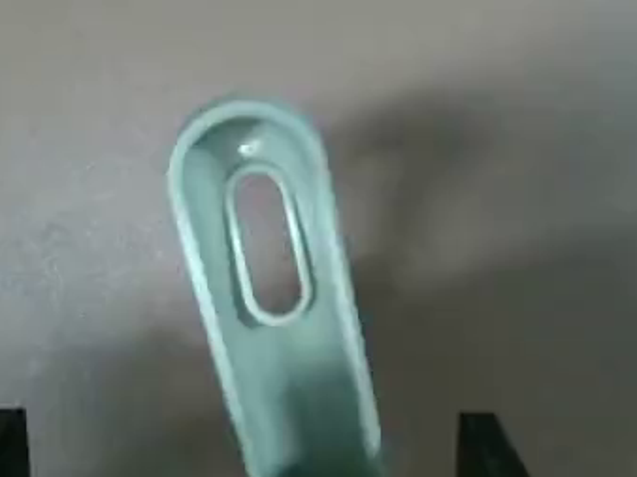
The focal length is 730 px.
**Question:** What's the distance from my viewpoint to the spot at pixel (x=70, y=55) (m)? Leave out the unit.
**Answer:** 0.230

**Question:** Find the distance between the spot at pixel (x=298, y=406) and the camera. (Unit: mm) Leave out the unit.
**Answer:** 164

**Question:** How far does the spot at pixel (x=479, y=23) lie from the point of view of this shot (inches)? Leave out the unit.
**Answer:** 9.0

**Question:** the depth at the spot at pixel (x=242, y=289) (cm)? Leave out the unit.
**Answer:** 15.7

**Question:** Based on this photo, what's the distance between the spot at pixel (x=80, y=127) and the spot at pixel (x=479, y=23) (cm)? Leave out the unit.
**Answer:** 13.2

